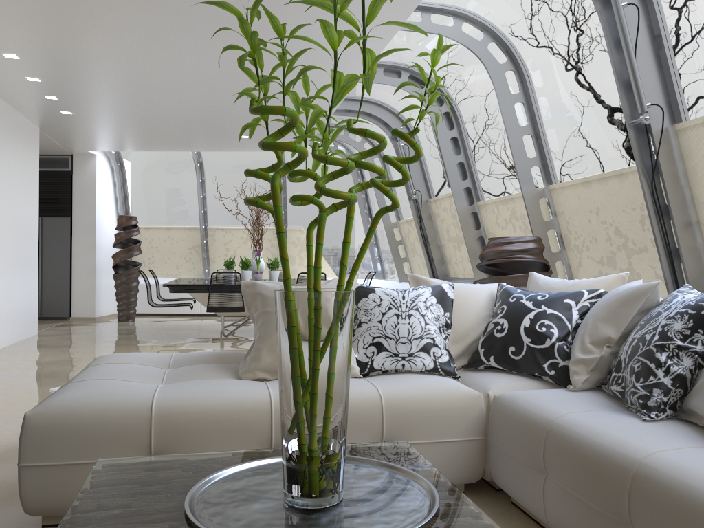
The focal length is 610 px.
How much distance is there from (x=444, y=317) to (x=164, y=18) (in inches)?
131

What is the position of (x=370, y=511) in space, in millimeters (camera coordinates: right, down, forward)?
(44, 582, 1432)

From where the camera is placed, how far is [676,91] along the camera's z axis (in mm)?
3897

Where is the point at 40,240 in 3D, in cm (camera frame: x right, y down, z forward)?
(-545, -42, 1068)

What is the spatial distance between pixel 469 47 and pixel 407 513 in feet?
15.6

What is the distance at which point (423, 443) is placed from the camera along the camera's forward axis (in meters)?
2.55

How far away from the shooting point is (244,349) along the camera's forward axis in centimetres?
717

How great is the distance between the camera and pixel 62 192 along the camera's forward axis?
10.7m

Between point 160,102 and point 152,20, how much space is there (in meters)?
2.49

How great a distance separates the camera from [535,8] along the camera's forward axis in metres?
4.83

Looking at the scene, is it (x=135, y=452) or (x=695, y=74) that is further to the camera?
(x=695, y=74)

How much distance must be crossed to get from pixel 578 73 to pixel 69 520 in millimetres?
4667

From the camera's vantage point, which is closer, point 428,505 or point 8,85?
point 428,505

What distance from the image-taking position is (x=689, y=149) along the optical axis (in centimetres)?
386

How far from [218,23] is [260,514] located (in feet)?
14.1

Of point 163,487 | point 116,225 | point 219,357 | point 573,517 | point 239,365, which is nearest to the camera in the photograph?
point 163,487

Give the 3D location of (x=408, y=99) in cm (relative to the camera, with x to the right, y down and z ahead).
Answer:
(71, -209, 774)

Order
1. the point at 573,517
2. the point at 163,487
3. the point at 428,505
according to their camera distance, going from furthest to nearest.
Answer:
the point at 573,517 > the point at 163,487 > the point at 428,505

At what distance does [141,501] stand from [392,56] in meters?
5.86

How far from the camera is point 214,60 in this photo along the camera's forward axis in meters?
5.67

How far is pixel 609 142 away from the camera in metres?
4.66

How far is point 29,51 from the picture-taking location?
5.49 metres

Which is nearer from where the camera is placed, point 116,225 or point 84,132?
point 84,132
